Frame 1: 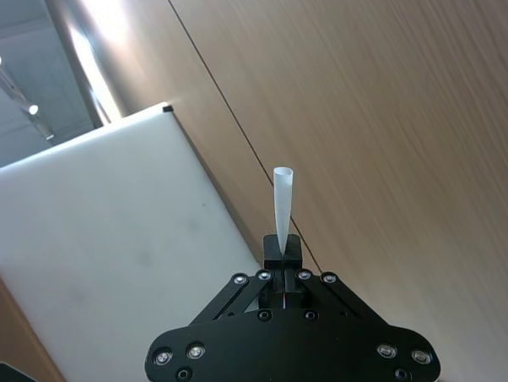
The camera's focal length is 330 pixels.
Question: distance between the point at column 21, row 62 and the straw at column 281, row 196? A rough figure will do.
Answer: 4865 millimetres.

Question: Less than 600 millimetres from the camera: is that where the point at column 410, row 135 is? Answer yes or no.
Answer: Yes.

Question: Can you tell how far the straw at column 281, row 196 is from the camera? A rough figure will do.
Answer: 158 millimetres.

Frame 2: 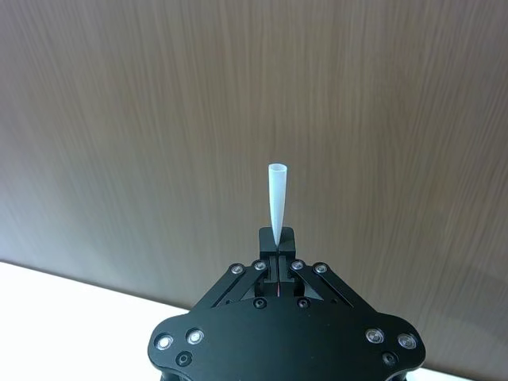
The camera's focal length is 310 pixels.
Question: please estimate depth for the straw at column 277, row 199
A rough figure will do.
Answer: 160 millimetres.

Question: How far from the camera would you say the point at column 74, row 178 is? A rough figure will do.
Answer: 368 millimetres.

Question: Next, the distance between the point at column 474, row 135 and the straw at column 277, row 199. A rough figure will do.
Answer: 159 millimetres.

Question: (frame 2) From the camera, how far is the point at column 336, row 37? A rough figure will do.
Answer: 211 millimetres.

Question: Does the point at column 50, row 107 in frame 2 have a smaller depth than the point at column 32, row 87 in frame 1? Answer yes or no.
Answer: Yes.

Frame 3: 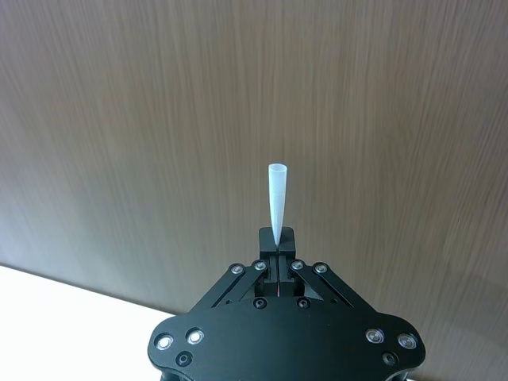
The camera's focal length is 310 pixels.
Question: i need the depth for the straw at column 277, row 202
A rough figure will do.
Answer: 162 millimetres.

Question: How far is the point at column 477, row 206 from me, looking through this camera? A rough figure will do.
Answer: 246 millimetres.

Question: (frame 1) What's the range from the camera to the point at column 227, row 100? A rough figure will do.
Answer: 640 millimetres.

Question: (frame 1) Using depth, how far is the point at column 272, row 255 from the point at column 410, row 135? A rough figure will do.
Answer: 206 millimetres.

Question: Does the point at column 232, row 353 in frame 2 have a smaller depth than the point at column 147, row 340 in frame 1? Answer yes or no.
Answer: Yes.

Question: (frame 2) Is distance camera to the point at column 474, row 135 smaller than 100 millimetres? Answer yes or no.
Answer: No.

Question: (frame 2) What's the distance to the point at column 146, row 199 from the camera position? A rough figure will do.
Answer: 350 millimetres.

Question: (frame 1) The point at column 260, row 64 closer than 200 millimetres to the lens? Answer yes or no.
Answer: No.

